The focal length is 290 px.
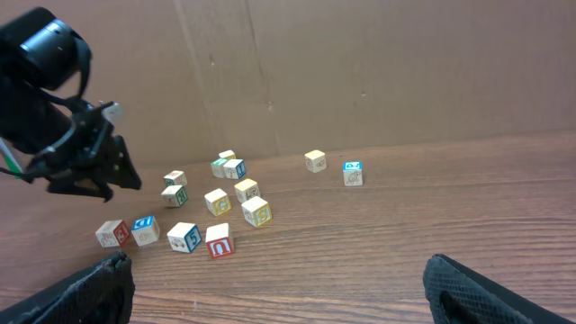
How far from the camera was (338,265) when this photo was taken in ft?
1.107

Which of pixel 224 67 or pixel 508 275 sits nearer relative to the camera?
pixel 508 275

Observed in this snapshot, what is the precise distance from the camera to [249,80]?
0.600 meters

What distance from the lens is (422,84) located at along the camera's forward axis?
1.777 feet

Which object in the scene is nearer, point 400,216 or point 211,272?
point 211,272

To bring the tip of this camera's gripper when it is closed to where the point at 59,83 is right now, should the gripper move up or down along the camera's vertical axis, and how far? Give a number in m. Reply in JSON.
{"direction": "up", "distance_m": 0.119}

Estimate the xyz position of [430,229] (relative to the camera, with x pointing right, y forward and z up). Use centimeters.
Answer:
(18.1, 36.3, -8.5)

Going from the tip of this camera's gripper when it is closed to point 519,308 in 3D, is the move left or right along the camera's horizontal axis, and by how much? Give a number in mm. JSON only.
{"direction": "right", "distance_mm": 49}

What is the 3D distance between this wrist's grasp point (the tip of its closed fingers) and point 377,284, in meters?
0.247

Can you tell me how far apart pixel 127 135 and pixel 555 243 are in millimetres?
813

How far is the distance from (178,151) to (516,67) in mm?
711

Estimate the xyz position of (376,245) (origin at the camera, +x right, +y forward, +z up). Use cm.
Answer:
(11.1, 35.5, -10.3)

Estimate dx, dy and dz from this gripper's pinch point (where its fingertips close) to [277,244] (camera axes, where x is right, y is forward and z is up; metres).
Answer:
(-0.010, 0.295, -0.076)

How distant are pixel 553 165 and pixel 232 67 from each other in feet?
1.873

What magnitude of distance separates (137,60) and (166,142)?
194 millimetres

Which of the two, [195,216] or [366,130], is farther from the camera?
[366,130]

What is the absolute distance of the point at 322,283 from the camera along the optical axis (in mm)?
316

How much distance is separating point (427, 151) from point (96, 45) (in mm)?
724

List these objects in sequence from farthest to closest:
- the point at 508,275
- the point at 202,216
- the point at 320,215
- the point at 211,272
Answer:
the point at 202,216, the point at 320,215, the point at 211,272, the point at 508,275

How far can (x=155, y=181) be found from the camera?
65.3 centimetres

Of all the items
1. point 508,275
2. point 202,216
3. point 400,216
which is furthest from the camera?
point 202,216

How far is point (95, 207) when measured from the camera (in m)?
0.587

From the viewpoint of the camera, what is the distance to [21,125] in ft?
0.952

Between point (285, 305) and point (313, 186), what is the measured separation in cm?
23.8

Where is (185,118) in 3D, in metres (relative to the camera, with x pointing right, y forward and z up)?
(-0.229, 0.670, 0.098)

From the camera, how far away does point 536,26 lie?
0.470 metres

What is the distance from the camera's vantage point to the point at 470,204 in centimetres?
39.0
